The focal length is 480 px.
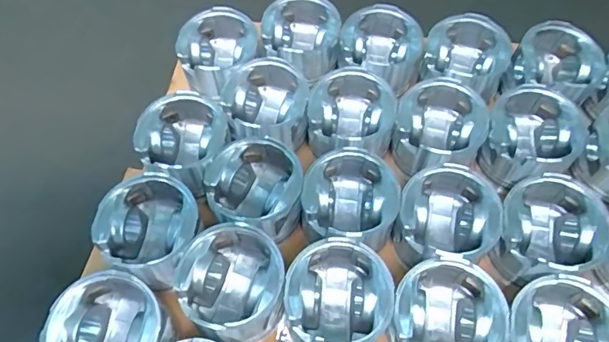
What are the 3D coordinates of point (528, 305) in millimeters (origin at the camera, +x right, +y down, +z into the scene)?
(221, 133, 475)

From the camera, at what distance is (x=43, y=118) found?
7.212 ft

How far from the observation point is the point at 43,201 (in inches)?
89.39

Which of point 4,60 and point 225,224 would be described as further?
point 4,60

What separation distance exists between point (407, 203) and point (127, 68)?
176.6 cm

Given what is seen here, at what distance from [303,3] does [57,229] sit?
1.97 metres

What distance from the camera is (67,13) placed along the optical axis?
1.99m

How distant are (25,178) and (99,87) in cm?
59.5

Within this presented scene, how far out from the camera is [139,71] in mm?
1986

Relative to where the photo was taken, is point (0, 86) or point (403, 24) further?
point (0, 86)

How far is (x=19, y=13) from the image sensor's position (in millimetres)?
2024

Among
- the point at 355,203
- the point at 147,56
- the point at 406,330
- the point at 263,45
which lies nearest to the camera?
the point at 406,330

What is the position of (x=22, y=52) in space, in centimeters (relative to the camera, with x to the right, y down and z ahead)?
(-124.4, -52.4, 212.7)

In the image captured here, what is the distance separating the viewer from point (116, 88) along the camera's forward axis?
206.1 centimetres

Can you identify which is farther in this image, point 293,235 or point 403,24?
point 403,24

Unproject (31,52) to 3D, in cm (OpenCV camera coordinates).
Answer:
(-119.4, -51.9, 211.0)

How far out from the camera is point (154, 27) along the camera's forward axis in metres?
1.86

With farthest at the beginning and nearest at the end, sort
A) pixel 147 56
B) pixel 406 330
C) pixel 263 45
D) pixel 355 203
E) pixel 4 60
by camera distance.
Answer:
pixel 4 60, pixel 147 56, pixel 263 45, pixel 355 203, pixel 406 330

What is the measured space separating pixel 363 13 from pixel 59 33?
5.986ft

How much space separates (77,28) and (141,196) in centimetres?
177.0

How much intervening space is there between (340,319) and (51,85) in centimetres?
208.2

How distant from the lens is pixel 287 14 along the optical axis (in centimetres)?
72.7

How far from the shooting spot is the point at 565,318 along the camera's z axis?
50.9 centimetres
